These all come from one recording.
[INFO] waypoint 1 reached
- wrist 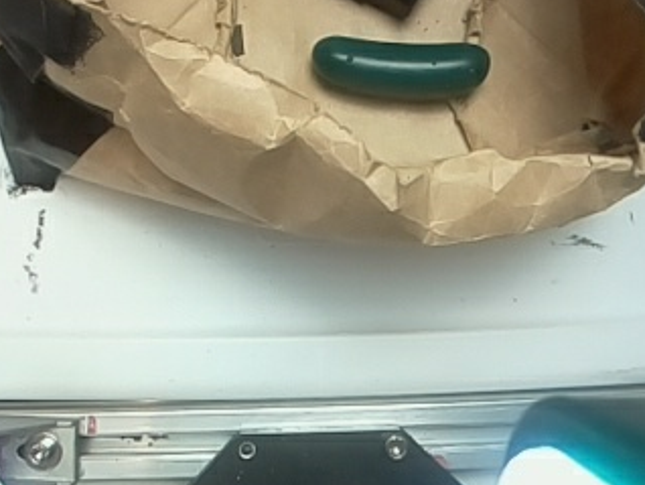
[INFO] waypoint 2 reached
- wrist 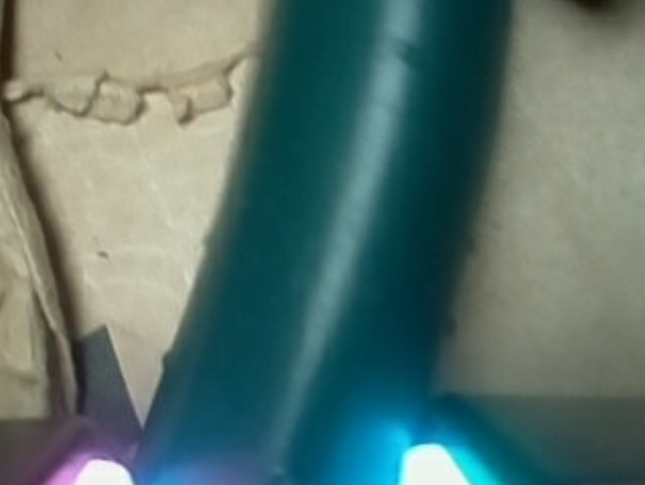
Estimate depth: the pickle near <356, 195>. roughly 6.0 cm
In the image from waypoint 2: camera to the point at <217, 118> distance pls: roughly 7.8 cm
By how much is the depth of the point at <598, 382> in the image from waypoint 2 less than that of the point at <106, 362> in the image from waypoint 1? 21.0 cm
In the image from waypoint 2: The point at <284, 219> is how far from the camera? roughly 6.1 cm
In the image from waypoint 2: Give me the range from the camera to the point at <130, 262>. roughly 7.7 cm
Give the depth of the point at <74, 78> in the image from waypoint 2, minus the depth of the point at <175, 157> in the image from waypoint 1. -12.4 cm
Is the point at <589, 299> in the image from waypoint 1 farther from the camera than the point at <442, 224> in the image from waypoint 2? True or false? true
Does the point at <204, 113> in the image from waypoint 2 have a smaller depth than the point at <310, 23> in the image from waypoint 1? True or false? true
